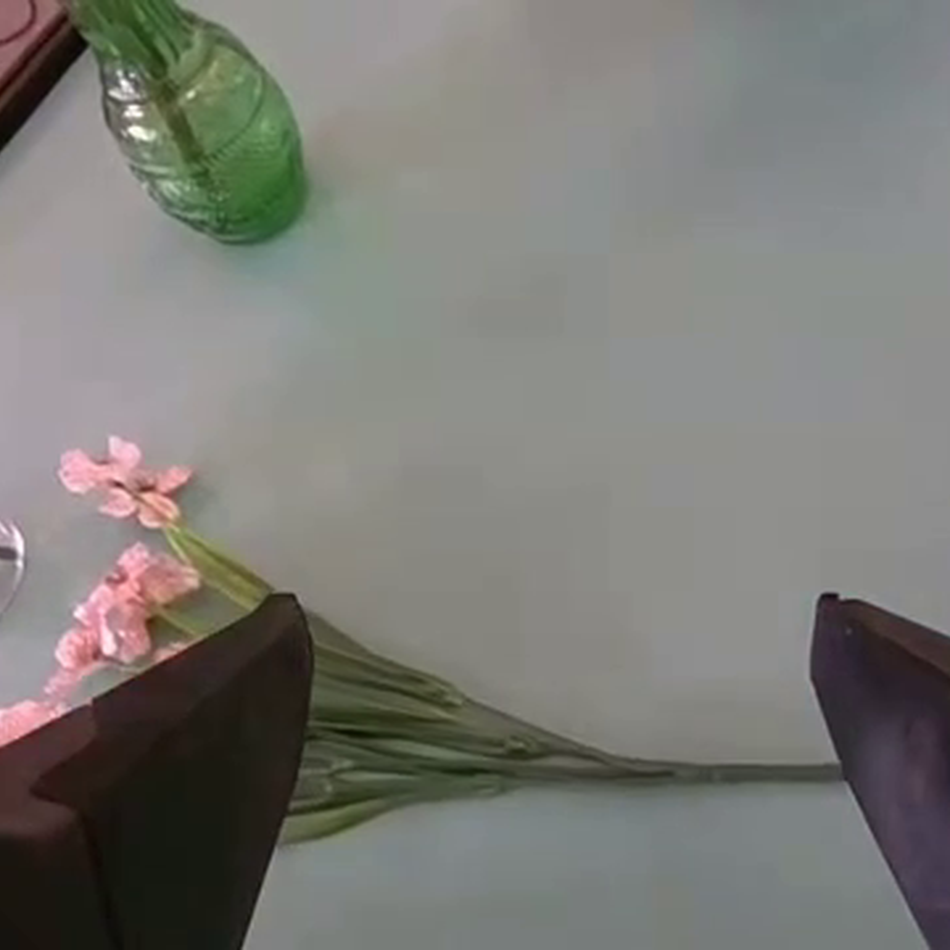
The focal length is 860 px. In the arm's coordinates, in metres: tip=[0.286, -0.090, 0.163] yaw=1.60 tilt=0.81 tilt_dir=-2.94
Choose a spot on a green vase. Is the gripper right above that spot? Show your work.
Green vase: at (199, 114)
Where the gripper would land: (627, 781)
Offset right in the image ≈ -0.145 m
Offset up in the image ≈ 0.244 m
Image right, in the arm's axes = (cos(yaw), sin(yaw)) = (cos(1.60), sin(1.60)) = (-0.029, 1.000)
Image up, in the arm's axes = (-sin(yaw), cos(yaw)) = (-1.000, -0.029)
Move = offset right × image right + offset up × image up = -0.145 × (-0.029, 1.000) + 0.244 × (-1.000, -0.029) = (-0.240, -0.152) m
New position = tip + move = (0.286, -0.090) + (-0.240, -0.152) = (0.046, -0.242) m
Length of the move = √((-0.240)² + (-0.152)²) = 0.284 m
Lined up (within 0.02 m)? 0.284 ≥ 0.02, so no
